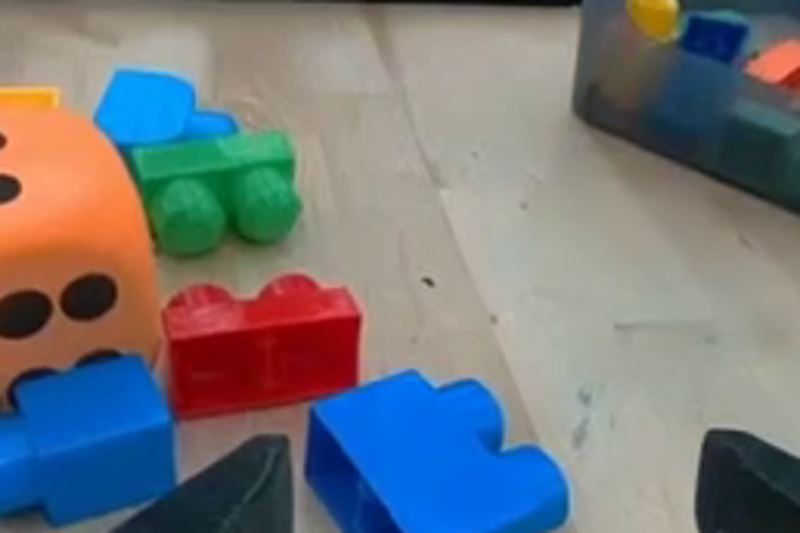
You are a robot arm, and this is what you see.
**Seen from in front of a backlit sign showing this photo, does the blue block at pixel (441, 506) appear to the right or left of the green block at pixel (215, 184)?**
right

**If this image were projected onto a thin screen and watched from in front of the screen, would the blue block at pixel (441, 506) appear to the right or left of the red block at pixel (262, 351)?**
right

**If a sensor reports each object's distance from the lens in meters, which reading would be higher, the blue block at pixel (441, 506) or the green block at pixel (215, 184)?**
the green block

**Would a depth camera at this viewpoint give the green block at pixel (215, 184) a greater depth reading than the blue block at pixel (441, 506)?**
yes

